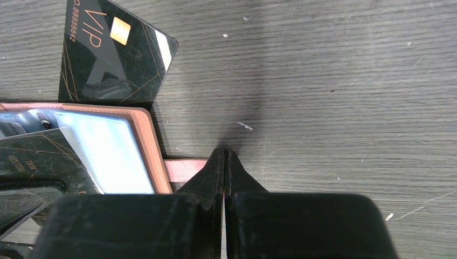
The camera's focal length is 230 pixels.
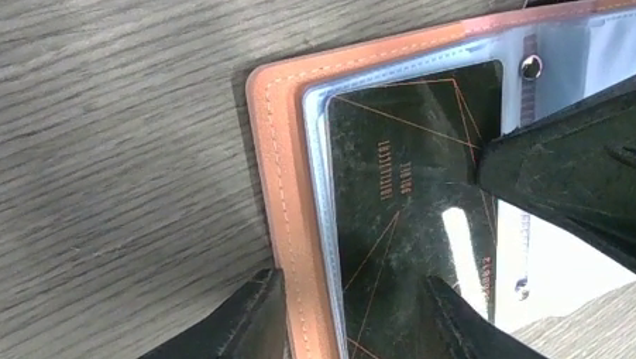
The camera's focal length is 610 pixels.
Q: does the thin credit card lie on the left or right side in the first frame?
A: left
